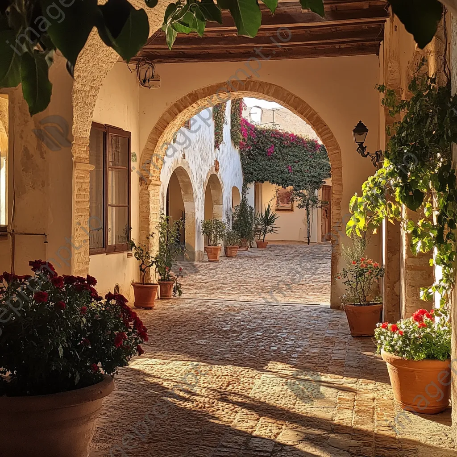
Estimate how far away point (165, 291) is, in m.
8.75
